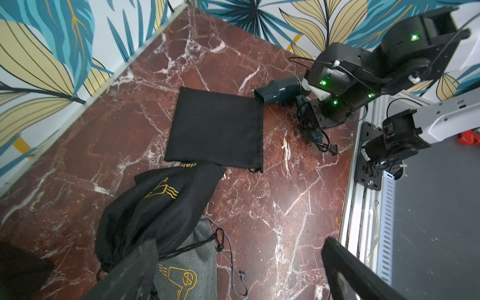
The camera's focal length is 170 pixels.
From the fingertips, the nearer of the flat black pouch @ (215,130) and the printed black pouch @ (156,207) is the printed black pouch.
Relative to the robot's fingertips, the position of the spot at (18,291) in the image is lower.
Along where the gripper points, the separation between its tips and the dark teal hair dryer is 42.8cm.
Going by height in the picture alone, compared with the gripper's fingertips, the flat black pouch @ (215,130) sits higher.
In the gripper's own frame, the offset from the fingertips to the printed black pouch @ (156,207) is 12.5cm to the left, 9.9cm down and 12.6cm forward.
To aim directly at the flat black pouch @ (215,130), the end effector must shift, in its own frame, down.
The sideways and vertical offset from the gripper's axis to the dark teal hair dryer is 11.3cm to the right and 1.2cm up.
